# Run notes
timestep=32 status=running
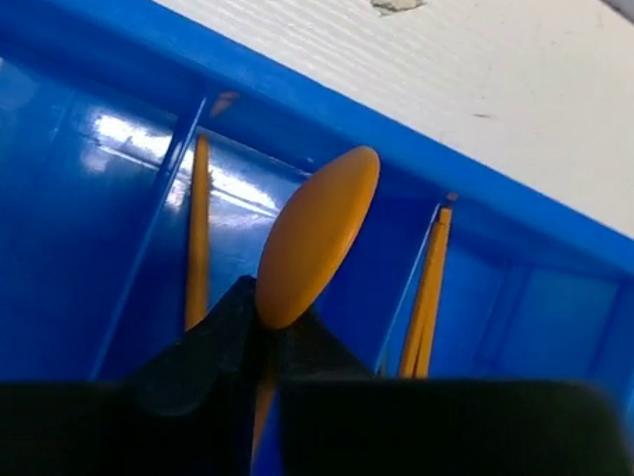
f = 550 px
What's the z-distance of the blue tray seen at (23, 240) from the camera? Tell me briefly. Depth: 192 mm.
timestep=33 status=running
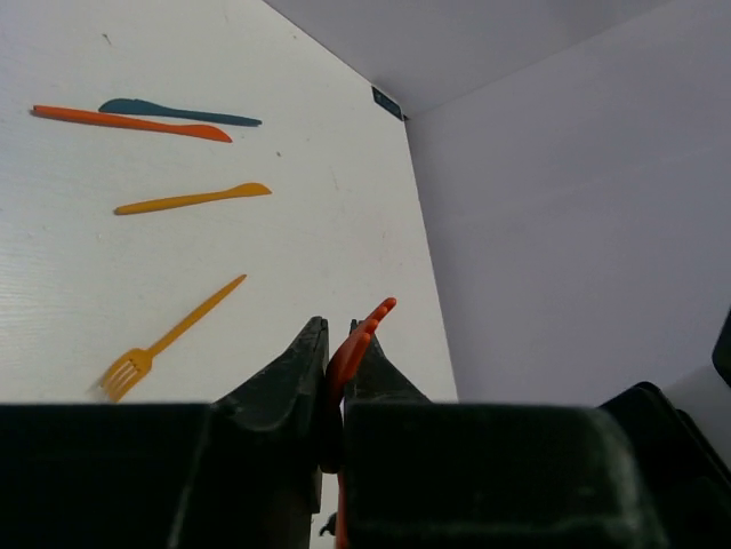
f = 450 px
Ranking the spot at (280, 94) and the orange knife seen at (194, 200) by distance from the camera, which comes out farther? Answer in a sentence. The farther one is the spot at (280, 94).
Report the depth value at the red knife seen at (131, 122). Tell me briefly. Roughly 375 mm.
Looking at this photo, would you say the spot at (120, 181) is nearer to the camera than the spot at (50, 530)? No
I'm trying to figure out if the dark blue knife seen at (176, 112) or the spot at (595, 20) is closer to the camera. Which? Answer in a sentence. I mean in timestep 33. That would be the dark blue knife seen at (176, 112).
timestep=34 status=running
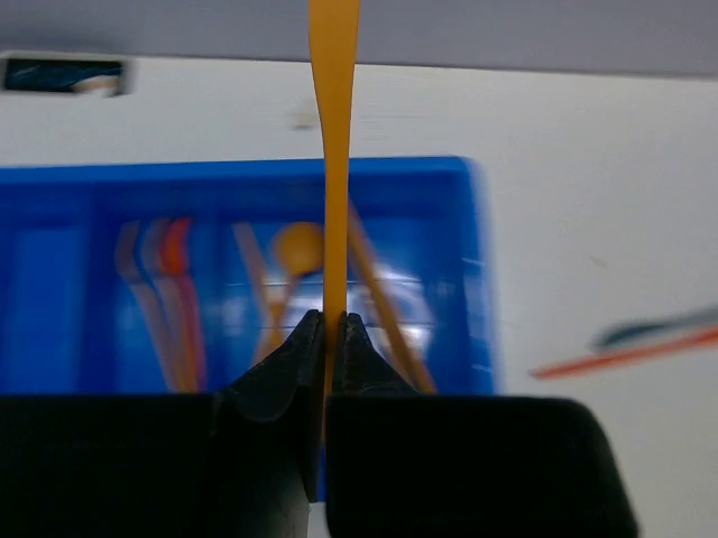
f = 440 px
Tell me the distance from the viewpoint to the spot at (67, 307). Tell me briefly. Roughly 329 mm from the viewpoint.
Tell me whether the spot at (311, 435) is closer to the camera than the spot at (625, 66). Yes
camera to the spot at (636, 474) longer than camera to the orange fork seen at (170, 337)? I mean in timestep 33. No
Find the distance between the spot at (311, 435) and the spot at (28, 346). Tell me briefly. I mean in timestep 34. About 326 mm, straight-line.
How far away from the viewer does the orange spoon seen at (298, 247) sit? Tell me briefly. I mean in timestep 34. Estimated at 338 mm.
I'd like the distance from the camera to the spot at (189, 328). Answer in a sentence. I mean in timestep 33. It's about 383 mm away.
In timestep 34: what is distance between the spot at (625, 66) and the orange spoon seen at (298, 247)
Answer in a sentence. I'd say 314 mm.
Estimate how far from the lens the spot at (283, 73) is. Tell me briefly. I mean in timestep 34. Maybe 374 mm.
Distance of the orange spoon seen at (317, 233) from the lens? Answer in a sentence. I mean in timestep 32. That's 112 mm.
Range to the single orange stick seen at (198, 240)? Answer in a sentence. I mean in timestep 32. It's about 211 mm away.
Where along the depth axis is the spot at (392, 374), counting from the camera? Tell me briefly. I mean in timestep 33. Roughly 96 mm from the viewpoint.
